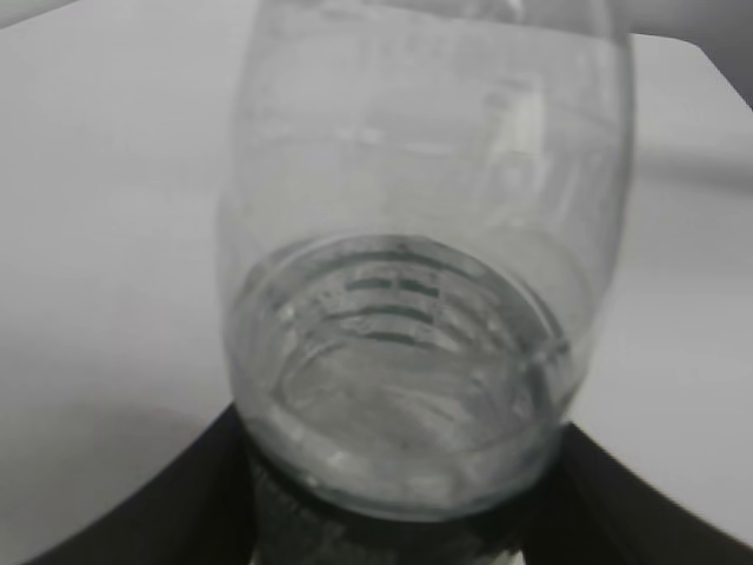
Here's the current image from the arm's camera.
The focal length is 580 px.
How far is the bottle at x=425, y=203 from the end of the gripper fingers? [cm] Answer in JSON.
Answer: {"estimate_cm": 20.4}
